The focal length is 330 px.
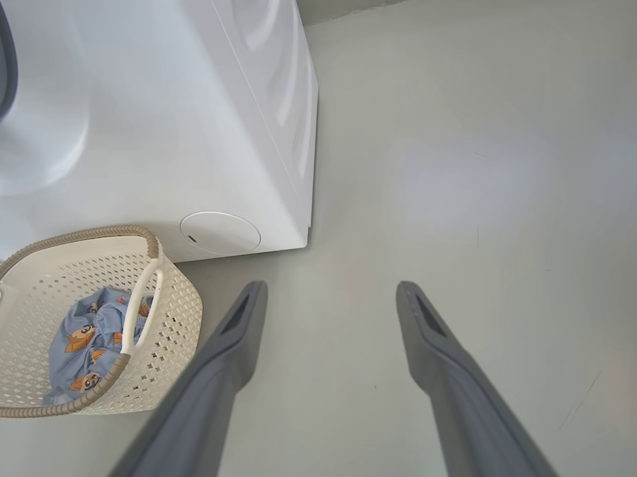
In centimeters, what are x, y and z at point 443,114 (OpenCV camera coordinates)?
(22.9, -22.8, 59.1)

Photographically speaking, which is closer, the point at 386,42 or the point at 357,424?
the point at 357,424

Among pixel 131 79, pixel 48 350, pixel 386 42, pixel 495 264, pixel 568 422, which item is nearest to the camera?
pixel 131 79

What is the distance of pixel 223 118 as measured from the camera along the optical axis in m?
0.296

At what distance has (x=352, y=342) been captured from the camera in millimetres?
412

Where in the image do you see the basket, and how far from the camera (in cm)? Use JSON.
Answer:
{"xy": [175, 318], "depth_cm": 40.8}

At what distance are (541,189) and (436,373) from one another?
498 mm

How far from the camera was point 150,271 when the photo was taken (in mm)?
361

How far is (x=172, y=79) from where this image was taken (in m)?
0.264

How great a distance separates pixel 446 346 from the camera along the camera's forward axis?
7.3 cm

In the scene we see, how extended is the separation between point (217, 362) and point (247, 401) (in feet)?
1.275

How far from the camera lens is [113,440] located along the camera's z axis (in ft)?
1.401

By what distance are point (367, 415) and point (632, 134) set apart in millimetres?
557

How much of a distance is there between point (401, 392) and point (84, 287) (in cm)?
50.9

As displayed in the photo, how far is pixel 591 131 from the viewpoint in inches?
19.19

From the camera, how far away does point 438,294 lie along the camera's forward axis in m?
0.416

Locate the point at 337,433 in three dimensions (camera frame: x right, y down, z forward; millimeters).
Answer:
(21, 218, 361)

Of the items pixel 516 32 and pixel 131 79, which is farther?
pixel 516 32
